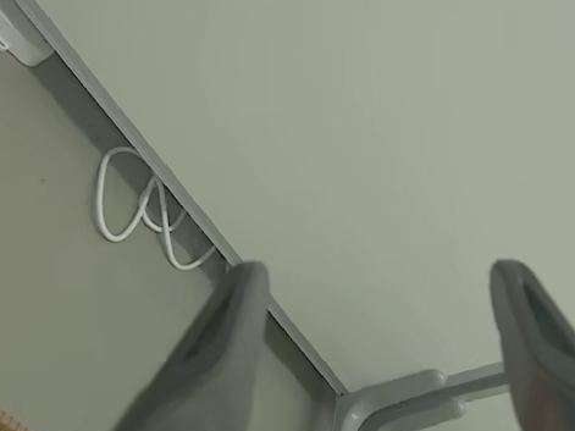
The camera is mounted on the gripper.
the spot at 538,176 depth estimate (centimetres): 69.4
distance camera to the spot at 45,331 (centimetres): 67.5
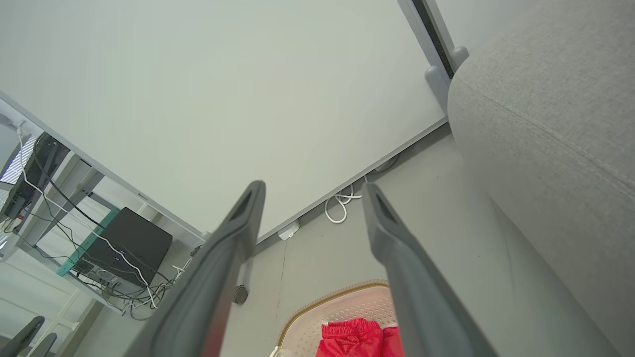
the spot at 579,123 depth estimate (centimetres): 19.5
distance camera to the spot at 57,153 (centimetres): 86.3
